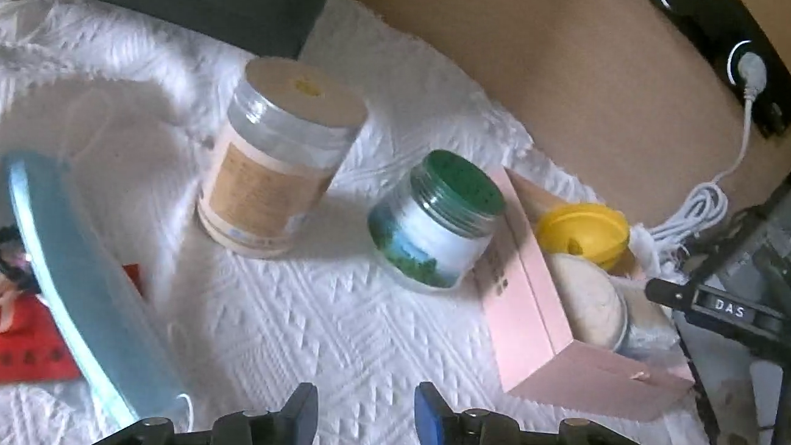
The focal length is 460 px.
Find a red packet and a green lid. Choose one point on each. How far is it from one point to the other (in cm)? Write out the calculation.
Red packet: pixel (13, 344), depth ≈ 15.9 cm
Green lid: pixel (465, 181), depth ≈ 29.7 cm
Difference in the image plane ≈ 24.5 cm
Depth difference = 29.7 − 15.9 = 13.8 cm
Total distance = √(difference in the image plane² + depth difference²) = √(24.5² + 13.8²) = 28.1 cm
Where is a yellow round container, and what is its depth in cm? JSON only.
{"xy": [583, 234], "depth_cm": 39.8}
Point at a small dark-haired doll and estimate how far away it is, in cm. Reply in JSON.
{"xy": [7, 261], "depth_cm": 17.4}
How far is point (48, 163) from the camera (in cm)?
21.4
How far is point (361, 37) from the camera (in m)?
0.359
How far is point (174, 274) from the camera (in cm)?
23.3
